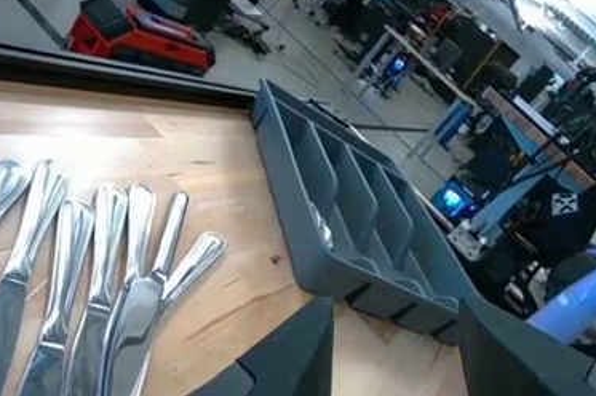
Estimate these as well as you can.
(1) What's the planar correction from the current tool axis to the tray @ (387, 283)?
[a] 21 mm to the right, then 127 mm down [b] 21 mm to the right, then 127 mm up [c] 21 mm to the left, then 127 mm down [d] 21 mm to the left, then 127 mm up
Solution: a
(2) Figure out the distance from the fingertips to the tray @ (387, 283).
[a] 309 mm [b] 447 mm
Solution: a
